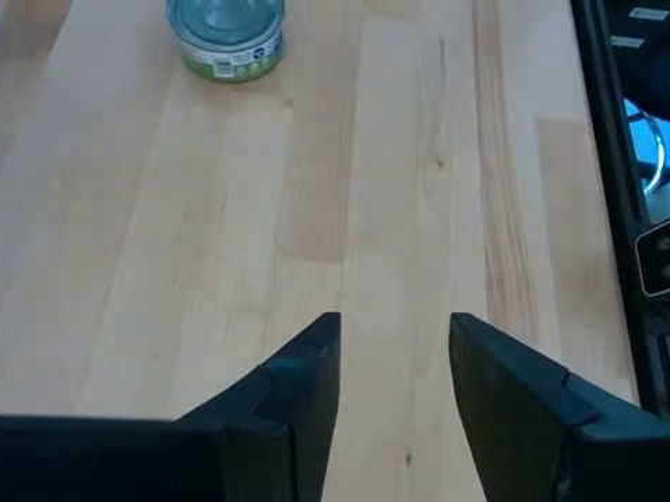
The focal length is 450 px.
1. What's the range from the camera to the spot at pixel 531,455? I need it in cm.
about 6.5 cm
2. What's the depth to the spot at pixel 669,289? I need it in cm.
about 26.3 cm
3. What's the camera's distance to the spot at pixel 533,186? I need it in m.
about 0.325 m
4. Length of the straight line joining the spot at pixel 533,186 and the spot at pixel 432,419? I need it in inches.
about 7.1 in
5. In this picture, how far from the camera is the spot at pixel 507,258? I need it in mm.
about 301 mm
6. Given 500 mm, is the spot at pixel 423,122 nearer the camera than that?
yes
